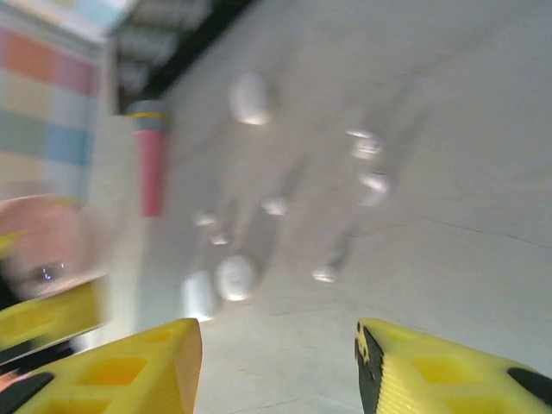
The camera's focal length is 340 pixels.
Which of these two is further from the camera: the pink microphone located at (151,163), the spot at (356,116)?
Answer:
pink microphone located at (151,163)
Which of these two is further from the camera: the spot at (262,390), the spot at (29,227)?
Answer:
spot at (262,390)
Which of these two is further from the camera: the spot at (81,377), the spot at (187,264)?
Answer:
spot at (187,264)
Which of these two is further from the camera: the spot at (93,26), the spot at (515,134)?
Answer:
spot at (93,26)
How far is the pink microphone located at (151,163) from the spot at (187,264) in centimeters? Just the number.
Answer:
17.0
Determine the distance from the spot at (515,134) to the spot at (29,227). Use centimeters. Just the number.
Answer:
29.5
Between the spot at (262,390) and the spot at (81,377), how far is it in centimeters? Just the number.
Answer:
32.3
